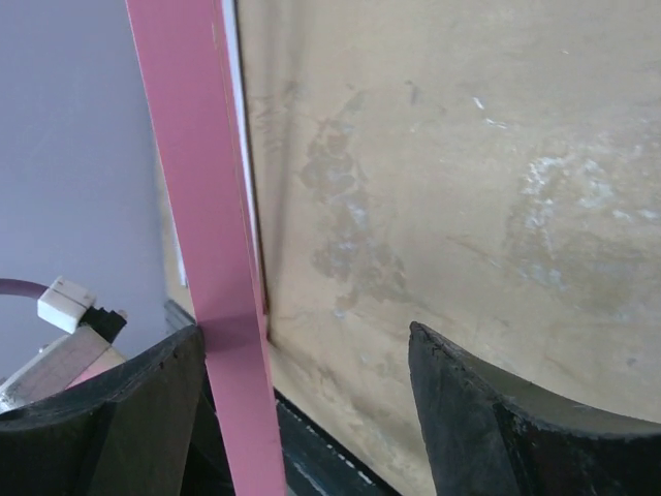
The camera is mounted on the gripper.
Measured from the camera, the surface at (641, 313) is 225 mm away.
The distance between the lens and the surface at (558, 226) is 251 mm.
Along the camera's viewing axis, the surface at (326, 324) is 445 mm out.
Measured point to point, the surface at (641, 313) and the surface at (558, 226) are 58 mm apart.
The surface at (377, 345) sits 387 mm from the camera.
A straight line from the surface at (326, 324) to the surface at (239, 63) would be 307 mm long.
